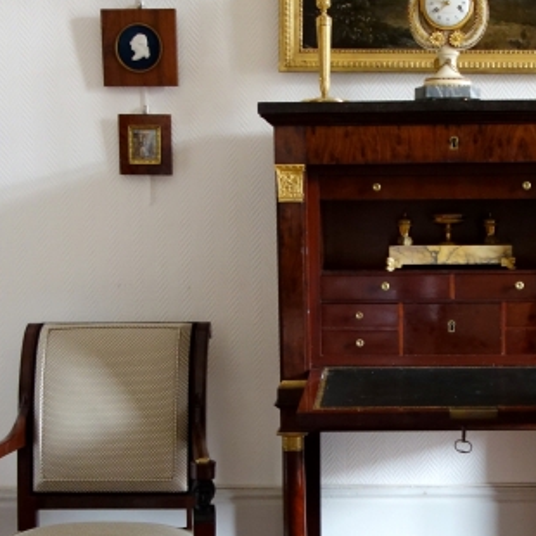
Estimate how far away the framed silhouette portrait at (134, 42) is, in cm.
294.3
